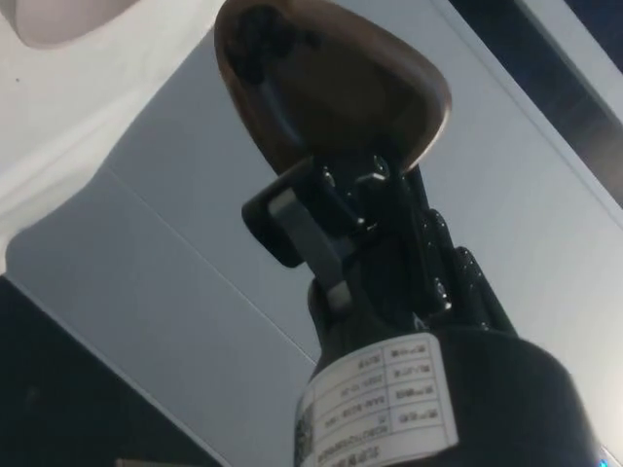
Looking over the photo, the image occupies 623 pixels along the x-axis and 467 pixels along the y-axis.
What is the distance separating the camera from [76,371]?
1.432 metres

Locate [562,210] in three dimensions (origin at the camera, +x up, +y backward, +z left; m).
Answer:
(0.070, -1.226, -0.511)

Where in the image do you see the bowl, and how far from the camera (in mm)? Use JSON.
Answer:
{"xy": [68, 17], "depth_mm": 229}

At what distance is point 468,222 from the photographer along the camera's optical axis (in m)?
1.258

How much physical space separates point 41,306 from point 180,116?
59.6 cm

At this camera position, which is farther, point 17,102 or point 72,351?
point 72,351

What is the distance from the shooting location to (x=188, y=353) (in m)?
1.460

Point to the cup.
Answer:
(336,92)

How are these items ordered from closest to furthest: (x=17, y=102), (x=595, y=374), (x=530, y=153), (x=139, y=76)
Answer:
(x=17, y=102), (x=139, y=76), (x=530, y=153), (x=595, y=374)

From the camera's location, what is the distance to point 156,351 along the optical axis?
1462mm

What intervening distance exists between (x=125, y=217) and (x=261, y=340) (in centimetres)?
43.1

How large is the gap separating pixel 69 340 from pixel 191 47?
3.209 ft

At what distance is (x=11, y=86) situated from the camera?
15.31 inches

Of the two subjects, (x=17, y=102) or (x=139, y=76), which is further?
(x=139, y=76)

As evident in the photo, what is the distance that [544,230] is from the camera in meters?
1.244

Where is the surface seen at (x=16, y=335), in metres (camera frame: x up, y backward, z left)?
(-0.210, -1.384, 0.689)

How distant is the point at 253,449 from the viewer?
1521 mm

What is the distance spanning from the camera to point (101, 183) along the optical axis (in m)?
1.357

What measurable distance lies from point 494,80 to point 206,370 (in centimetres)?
93.3
